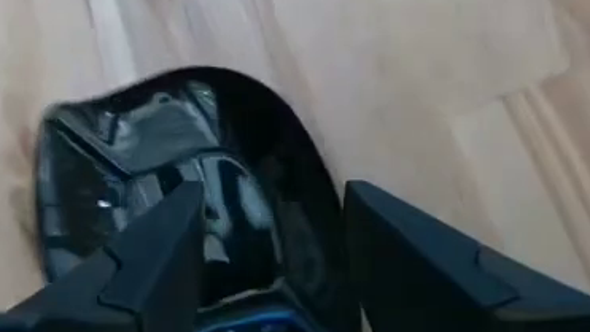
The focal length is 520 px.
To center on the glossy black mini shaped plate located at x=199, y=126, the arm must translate left.
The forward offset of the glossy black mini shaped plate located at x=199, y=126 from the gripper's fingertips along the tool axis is 1.5 inches.
